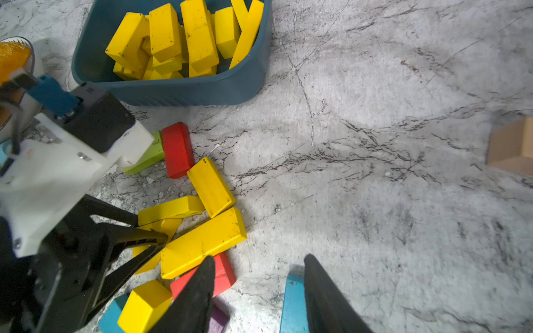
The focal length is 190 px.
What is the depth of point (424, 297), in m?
0.151
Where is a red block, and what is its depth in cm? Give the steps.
Location: (176, 139)
Edge pixels: (173, 124), (182, 176)
Apparent size = sqrt((182 - 173)^2 + (176 - 124)^2) = 53 px
Actual size ≈ 6.2 cm
Depth = focal length * actual size / apparent size = 190 * 6.2 / 53 = 22.2 cm
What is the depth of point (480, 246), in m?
0.150
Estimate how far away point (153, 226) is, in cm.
19.2
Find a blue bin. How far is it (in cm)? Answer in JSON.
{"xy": [228, 88], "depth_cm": 18.2}
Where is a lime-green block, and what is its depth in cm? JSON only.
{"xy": [154, 154], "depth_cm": 23.0}
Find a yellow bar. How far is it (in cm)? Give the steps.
Location: (221, 232)
Edge pixels: (161, 266), (242, 221)
Apparent size = sqrt((242 - 161)^2 + (266 - 221)^2) = 93 px
Actual size ≈ 9.0 cm
Depth = focal length * actual size / apparent size = 190 * 9.0 / 93 = 18.4 cm
